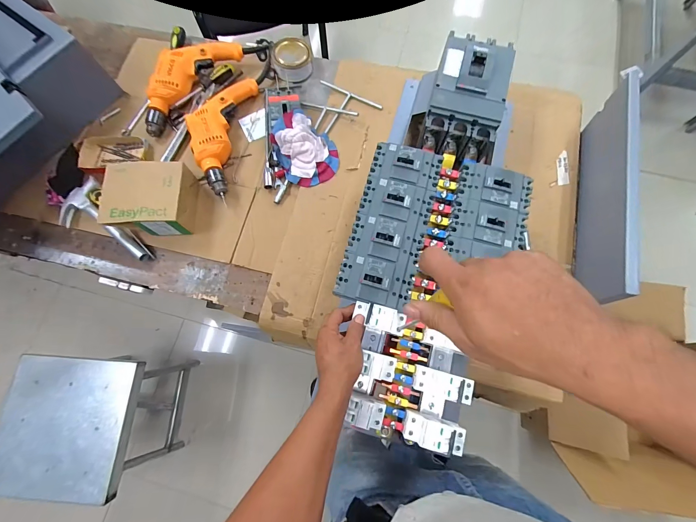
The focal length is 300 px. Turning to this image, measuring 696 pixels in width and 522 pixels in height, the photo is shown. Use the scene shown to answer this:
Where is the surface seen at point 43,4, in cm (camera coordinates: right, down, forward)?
(-147.6, -124.1, 146.3)

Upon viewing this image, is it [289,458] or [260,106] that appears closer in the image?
[289,458]

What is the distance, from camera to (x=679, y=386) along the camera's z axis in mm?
165

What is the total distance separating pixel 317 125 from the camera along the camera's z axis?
2.522 ft

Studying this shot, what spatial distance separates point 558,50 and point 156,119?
218.9 centimetres

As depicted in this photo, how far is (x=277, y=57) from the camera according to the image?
30.66 inches

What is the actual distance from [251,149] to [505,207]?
599mm

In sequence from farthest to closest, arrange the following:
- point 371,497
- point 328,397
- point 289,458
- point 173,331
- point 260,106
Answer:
1. point 173,331
2. point 260,106
3. point 371,497
4. point 328,397
5. point 289,458

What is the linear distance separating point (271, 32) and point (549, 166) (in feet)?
5.687

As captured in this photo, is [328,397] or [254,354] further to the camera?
[254,354]

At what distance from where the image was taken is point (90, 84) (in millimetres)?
757

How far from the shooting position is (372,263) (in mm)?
500

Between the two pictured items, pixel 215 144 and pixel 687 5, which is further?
pixel 687 5

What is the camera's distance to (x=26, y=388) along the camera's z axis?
0.861 meters

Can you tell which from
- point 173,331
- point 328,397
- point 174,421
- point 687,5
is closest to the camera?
point 328,397

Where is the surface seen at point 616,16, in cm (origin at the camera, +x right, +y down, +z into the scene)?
(149.8, -136.7, 168.9)

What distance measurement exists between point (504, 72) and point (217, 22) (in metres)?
1.293

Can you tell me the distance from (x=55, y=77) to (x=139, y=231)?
0.403 m

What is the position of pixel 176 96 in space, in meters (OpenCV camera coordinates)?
(-0.432, -0.412, 0.759)

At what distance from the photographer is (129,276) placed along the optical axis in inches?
26.73

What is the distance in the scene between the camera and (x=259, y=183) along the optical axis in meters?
0.746

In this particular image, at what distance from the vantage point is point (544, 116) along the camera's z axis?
2.485ft
